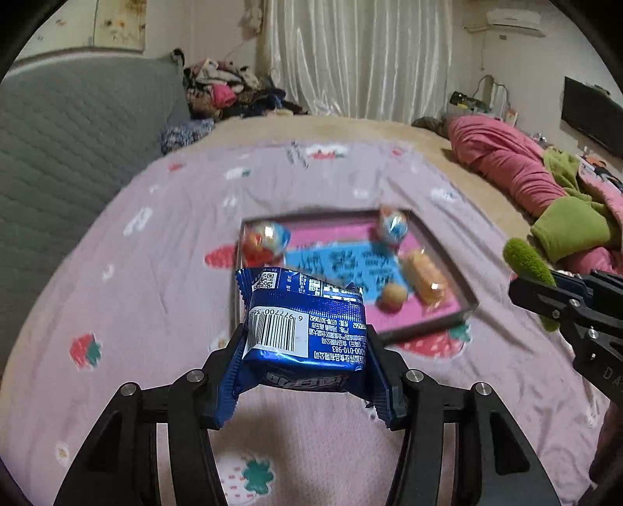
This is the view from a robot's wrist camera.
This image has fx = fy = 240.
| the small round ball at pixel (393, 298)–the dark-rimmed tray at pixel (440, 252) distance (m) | 0.138 |
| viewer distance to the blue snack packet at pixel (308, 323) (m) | 0.098 |
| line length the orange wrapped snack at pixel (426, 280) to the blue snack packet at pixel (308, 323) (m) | 0.247 |
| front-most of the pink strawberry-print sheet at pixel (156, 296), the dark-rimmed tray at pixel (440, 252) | pink strawberry-print sheet |
